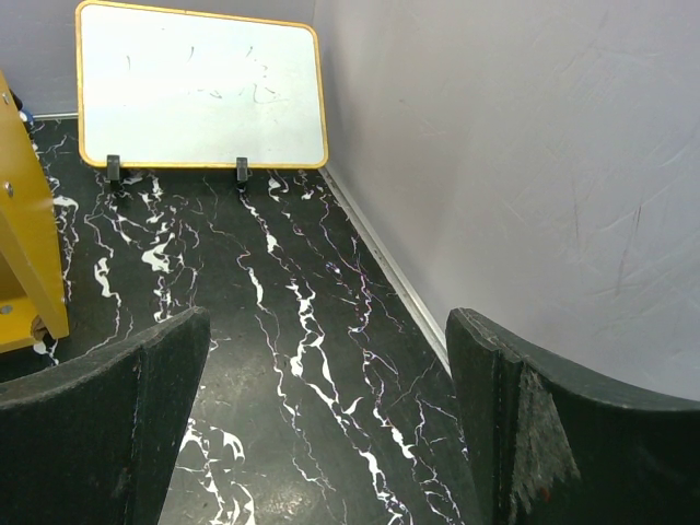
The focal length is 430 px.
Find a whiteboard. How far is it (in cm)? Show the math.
Position in the image: (183, 88)
Edge pixels: (77, 83), (320, 85)
Size in pixels = √((320 − 77)² + (85 − 83)²) = 243 px
Real size ≈ 29.6 cm
Depth = focal length × real size / size in pixels = 430 × 29.6 / 243 = 52.4 cm
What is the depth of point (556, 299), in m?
0.35
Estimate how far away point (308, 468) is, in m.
0.35
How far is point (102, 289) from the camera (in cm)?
41.9
